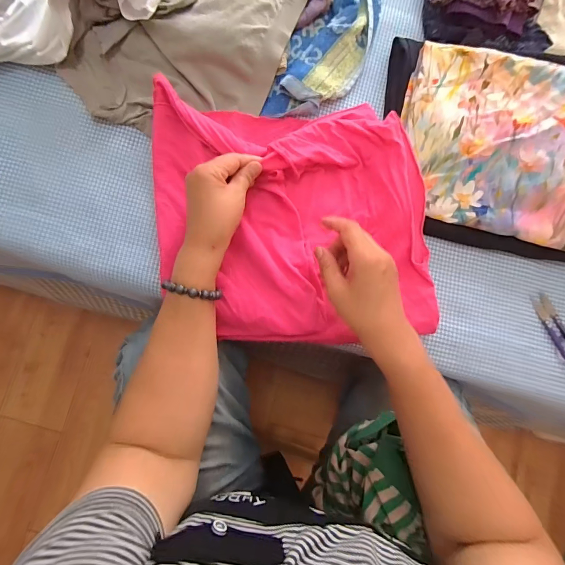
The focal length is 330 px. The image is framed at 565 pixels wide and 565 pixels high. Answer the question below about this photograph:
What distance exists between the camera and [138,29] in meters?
0.371

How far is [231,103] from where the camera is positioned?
0.406 metres

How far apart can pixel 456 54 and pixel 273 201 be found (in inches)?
11.08

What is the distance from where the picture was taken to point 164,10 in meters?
0.364

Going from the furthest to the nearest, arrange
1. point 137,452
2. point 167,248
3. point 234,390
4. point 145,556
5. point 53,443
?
1. point 53,443
2. point 234,390
3. point 167,248
4. point 137,452
5. point 145,556

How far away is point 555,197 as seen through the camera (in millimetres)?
414

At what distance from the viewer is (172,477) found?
0.319 m

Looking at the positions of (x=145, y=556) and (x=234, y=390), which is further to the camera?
(x=234, y=390)

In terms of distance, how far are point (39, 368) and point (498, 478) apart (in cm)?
96.4

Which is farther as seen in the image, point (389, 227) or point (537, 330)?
point (537, 330)

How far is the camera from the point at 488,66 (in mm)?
403

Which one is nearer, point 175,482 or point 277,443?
point 175,482

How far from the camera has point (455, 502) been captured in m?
0.334

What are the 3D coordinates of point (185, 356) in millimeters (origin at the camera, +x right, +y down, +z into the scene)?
(-96, 71, 325)

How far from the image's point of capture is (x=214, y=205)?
1.078ft

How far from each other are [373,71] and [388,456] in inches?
19.03

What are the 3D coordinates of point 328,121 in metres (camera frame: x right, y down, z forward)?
(0.055, -0.200, 0.404)

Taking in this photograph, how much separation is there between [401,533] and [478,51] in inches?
21.54

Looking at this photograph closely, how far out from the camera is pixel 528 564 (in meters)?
0.306

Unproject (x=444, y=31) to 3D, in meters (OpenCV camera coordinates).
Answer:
(0.215, -0.335, 0.440)

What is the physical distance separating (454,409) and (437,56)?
398 mm

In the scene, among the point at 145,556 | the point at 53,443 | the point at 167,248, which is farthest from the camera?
the point at 53,443

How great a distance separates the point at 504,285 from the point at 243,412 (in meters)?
0.387
